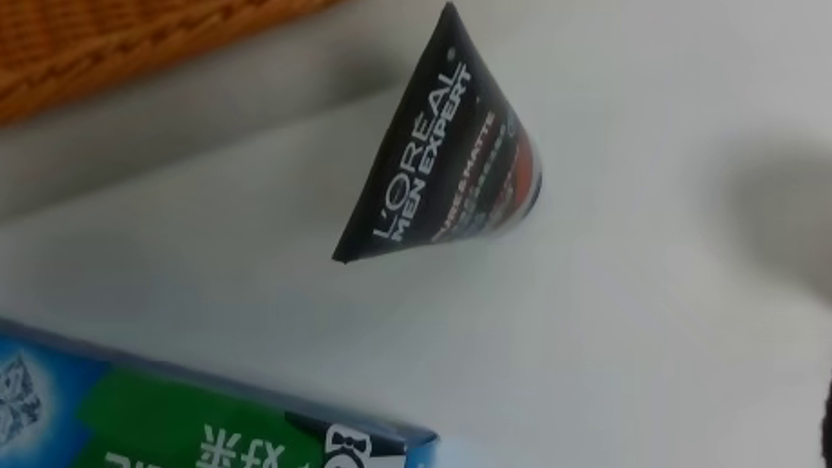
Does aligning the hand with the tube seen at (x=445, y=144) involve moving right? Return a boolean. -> true
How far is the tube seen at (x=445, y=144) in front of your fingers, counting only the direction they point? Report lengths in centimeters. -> 19.3 centimetres
